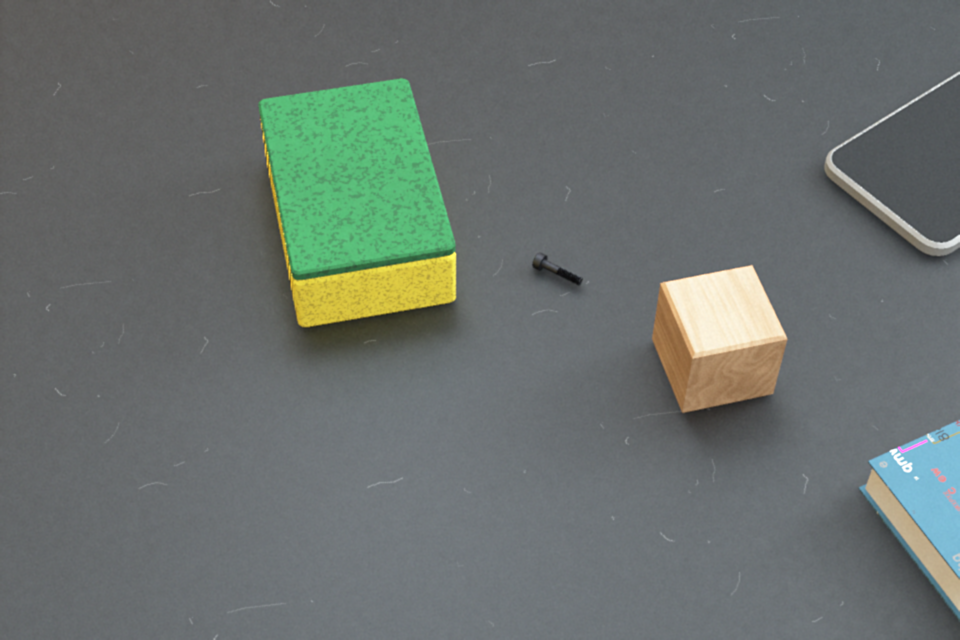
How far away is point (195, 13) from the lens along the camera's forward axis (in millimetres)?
794

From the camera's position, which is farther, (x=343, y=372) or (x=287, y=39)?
(x=287, y=39)

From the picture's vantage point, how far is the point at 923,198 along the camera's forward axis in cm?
70.5

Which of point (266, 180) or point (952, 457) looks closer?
point (952, 457)

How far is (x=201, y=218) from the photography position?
70.6 centimetres

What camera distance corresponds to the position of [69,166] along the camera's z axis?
2.380 feet

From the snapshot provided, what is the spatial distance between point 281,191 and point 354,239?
4.2cm

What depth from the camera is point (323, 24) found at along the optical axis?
2.589 feet

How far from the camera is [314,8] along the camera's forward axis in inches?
31.37

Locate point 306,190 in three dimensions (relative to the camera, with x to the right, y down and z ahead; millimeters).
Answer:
(-74, -55, 665)

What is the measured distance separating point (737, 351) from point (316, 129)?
0.698 feet

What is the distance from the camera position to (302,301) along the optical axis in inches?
25.63

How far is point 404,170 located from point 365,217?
0.032 metres

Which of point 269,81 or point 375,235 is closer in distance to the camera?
point 375,235

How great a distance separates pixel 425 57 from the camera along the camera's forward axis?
77.4 centimetres

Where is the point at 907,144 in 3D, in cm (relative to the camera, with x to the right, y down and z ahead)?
(20.0, -8.2, 72.6)

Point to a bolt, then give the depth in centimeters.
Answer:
[555, 269], 68.1 centimeters

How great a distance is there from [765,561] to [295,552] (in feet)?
0.592
